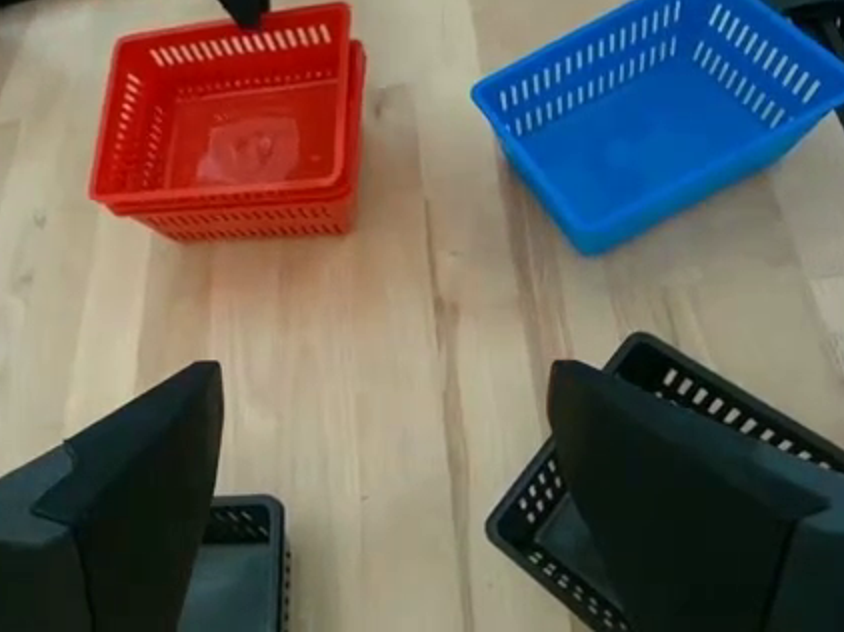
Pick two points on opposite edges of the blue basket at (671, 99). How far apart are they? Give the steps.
True size ≈ 15.4 cm
Edges: (521, 176), (799, 30)
Size in the image = sqrt((799 - 521)^2 + (176 - 30)^2) = 314 px
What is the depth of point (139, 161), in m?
0.42
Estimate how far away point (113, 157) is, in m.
0.40
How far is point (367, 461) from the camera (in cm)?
33.8
